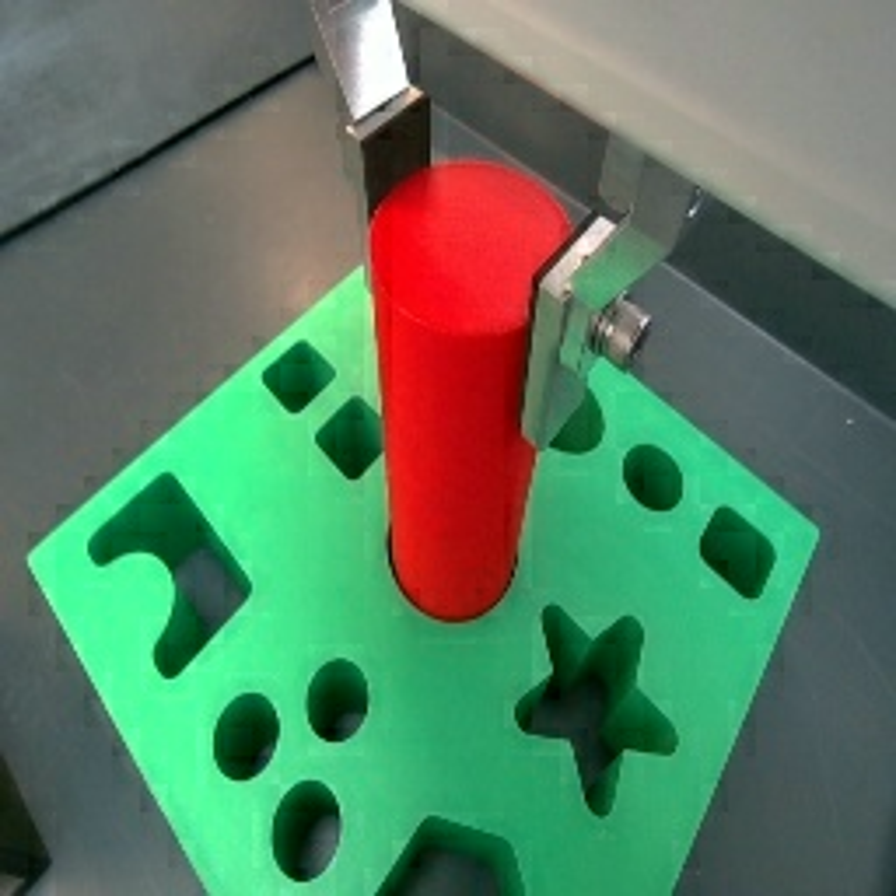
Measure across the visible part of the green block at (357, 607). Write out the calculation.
True span ≈ 24.8 cm
Edges: (97, 500), (725, 759)
Span in pixels = sqrt((725 - 97)^2 + (759 - 500)^2) = 679 px
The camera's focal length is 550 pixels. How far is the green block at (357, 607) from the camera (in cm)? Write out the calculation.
Depth = focal length * true span / span in pixels = 550 * 24.8 / 679 = 20.1 cm
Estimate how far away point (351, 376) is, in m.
0.255
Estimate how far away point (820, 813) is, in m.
0.221
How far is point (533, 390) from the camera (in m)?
0.127
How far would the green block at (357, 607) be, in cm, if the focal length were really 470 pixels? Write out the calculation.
Depth = focal length * true span / span in pixels = 470 * 24.8 / 679 = 17.2 cm
